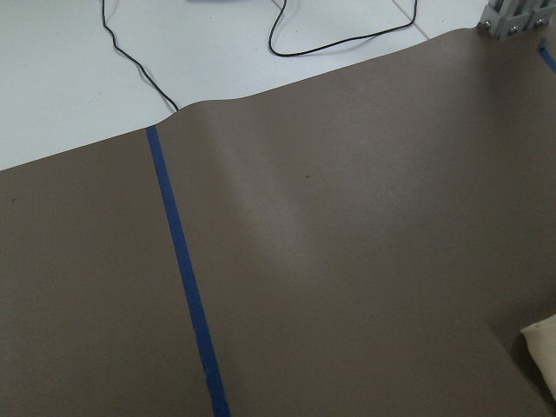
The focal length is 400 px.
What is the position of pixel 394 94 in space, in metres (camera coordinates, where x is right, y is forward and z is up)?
(0.114, 0.397, 0.115)

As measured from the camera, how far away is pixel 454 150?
0.356 m

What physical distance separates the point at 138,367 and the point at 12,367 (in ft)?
0.303

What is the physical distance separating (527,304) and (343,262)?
0.427 feet

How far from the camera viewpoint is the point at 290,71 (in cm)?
58.3

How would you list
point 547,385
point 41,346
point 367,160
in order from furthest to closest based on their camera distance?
point 367,160 → point 41,346 → point 547,385

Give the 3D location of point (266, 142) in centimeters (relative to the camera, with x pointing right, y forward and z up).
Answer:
(-1.1, 37.6, 6.3)

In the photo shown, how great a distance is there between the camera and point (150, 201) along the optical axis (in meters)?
0.351

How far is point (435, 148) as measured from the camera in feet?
1.177

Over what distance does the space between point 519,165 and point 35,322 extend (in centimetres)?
40.8

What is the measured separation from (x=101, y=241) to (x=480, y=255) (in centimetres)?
30.0

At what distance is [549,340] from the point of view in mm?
267

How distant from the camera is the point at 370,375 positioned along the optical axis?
0.265m

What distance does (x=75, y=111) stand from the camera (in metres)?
0.568

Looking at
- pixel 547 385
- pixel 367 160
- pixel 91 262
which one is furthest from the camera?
pixel 367 160

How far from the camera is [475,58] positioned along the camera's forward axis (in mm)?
414

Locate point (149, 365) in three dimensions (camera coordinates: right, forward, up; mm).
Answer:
(-89, 279, -107)

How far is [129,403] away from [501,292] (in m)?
0.268

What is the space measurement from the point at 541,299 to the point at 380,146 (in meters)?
0.173

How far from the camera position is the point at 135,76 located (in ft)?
1.962

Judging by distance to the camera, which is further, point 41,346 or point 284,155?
point 284,155

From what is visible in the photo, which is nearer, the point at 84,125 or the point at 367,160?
the point at 367,160

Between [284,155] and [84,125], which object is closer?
[284,155]
